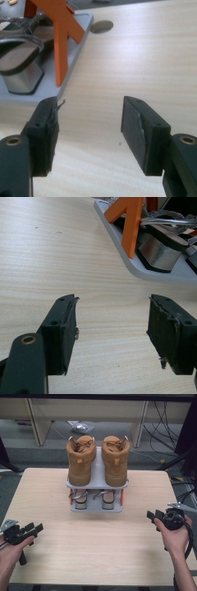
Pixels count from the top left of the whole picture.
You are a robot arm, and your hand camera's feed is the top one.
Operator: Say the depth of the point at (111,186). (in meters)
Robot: 0.185 m.
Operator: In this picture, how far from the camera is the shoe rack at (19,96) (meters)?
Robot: 0.269 m.
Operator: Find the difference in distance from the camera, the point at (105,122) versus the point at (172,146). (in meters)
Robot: 0.160 m.
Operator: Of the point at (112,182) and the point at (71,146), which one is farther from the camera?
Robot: The point at (71,146).
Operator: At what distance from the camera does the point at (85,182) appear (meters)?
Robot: 0.191 m.
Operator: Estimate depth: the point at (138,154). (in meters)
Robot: 0.085 m.
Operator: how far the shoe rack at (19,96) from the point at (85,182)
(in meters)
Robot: 0.164 m.
